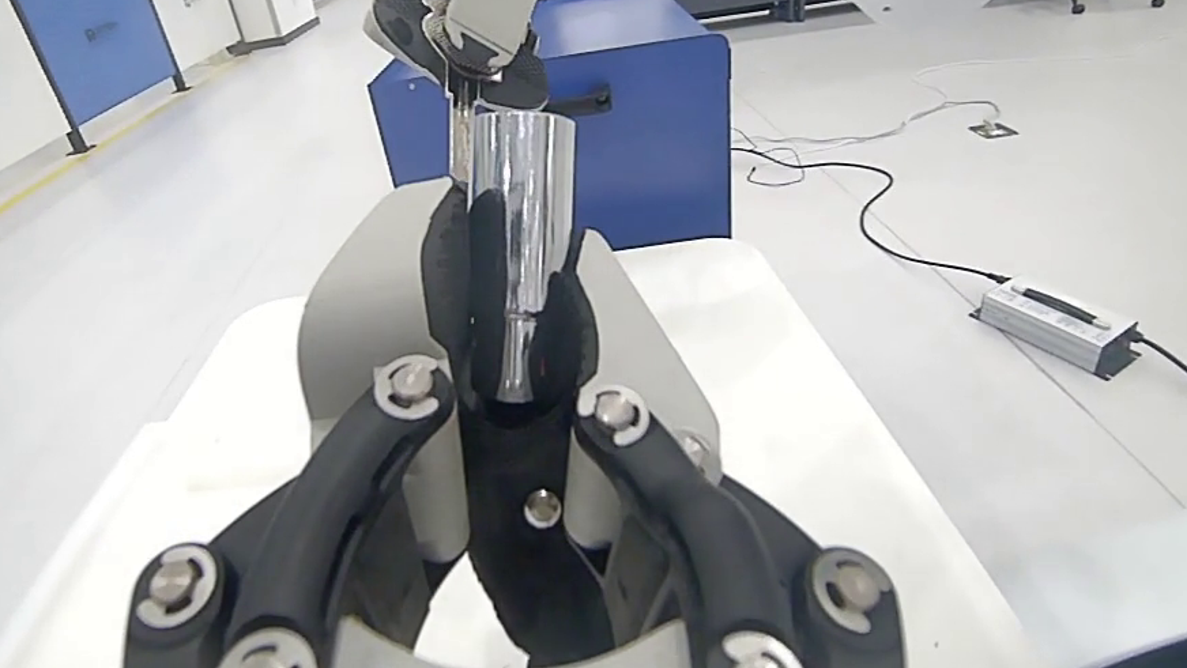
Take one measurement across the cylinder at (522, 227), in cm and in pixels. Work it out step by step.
True size ≈ 5.1 cm
Edge pixels: (522, 112), (522, 402)
Size in the image = 402 - 112 = 290 px
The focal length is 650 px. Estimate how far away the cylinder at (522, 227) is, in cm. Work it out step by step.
Distance = focal length × true size / size in the image = 650 × 5.1 / 290 = 11.4 cm
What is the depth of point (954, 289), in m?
1.559
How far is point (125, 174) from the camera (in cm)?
344.4
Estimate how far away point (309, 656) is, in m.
0.060
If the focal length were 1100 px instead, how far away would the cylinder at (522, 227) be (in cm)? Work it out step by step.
Distance = focal length × true size / size in the image = 1100 × 5.1 / 290 = 19.3 cm
